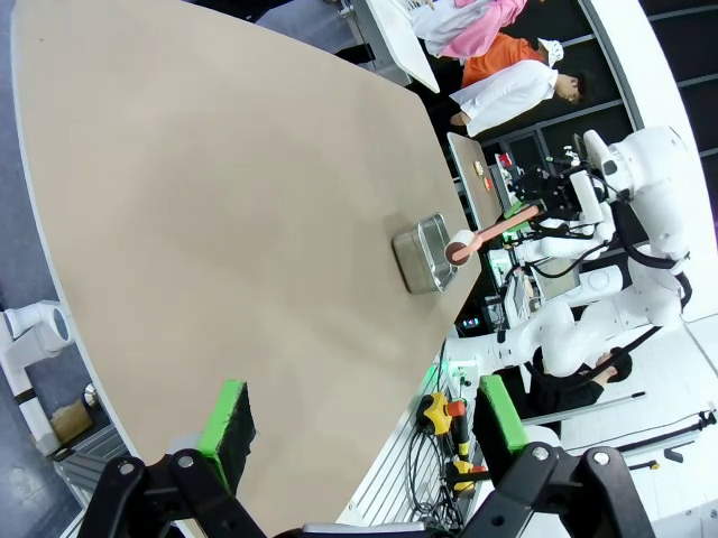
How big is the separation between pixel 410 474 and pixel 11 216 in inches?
48.46

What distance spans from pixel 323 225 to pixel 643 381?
3705 millimetres

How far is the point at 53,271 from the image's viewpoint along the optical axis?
0.697 ft

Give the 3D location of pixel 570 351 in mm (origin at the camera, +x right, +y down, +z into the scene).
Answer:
(571, 205, 983)

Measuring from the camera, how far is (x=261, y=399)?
347mm

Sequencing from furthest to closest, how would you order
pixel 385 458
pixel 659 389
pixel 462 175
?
pixel 659 389
pixel 462 175
pixel 385 458

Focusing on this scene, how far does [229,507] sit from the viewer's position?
0.270 ft

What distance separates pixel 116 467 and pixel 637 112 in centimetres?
499.6

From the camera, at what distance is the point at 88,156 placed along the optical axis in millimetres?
248

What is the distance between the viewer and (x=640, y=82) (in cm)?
334.4

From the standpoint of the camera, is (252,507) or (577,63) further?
(577,63)

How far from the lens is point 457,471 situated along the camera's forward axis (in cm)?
98.3

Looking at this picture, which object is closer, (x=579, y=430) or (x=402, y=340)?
(x=402, y=340)

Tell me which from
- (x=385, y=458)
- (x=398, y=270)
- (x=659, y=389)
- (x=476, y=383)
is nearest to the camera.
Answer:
(x=398, y=270)

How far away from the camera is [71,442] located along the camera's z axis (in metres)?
0.81

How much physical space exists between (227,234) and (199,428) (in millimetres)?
175

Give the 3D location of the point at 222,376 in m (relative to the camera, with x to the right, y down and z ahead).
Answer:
(-0.112, 0.083, 0.317)

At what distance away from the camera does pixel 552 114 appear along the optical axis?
13.724ft

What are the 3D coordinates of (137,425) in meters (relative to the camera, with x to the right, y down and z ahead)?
(-0.151, 0.103, 0.237)

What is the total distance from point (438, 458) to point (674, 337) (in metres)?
3.80

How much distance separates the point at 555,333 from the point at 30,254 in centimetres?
147.5

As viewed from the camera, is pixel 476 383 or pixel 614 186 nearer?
pixel 614 186

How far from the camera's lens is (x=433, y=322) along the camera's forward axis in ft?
2.51
